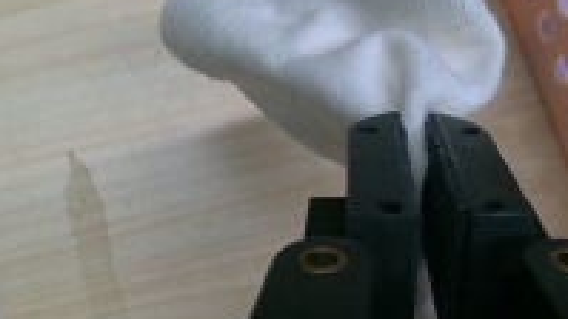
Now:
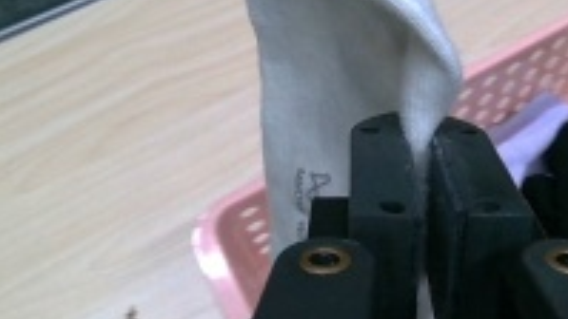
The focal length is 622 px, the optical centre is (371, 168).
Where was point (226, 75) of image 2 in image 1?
out of view
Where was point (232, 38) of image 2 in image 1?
out of view
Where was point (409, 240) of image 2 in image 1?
on the gripper
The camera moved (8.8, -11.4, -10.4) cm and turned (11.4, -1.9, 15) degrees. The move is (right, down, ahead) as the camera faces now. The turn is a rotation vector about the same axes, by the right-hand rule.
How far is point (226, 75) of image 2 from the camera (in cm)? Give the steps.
Match in image 1: out of view, so can't triangulate
Depth by eye ≈ 40.1 cm
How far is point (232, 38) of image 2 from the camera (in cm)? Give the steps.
Match in image 1: out of view, so can't triangulate
Depth by eye ≈ 41.4 cm
